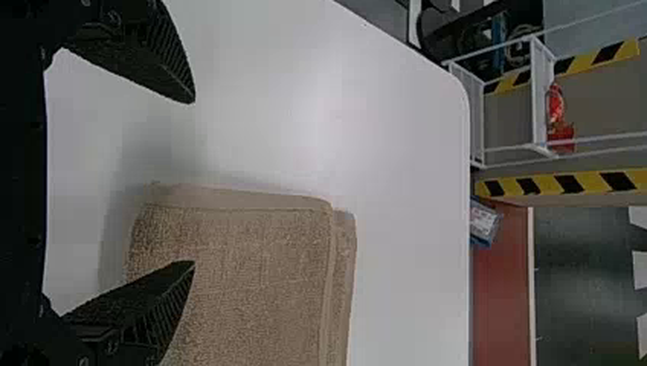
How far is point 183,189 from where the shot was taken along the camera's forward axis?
216 millimetres

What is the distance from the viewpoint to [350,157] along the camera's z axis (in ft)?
1.026

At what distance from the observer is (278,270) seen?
10.10 inches

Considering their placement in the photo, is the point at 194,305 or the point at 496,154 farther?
the point at 496,154

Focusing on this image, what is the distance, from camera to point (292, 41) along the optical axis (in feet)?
0.925

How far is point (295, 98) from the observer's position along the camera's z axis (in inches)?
11.01

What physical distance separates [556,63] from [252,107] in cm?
210.0

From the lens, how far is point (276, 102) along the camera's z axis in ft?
0.880

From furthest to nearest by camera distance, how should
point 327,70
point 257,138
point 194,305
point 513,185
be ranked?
point 513,185 > point 327,70 > point 257,138 > point 194,305

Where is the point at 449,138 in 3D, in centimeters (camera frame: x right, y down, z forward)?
(16.0, -5.6, 41.9)

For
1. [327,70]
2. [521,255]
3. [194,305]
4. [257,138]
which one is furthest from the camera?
[521,255]

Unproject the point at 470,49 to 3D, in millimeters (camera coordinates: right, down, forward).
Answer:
(939, -845, 2097)

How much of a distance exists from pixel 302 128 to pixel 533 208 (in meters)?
2.907

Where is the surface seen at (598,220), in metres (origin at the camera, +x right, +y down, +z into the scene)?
(3.262, 0.460, 3.876)

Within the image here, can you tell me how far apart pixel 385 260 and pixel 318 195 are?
105 millimetres

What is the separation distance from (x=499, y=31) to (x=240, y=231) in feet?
7.826

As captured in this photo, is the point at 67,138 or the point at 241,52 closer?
the point at 67,138

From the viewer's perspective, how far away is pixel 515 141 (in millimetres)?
1881

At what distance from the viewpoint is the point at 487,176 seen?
77.66 inches

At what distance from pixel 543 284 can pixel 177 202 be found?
3221 mm

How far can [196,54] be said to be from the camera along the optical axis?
23.0 cm

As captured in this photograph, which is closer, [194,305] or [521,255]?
[194,305]

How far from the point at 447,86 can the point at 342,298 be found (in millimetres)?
302
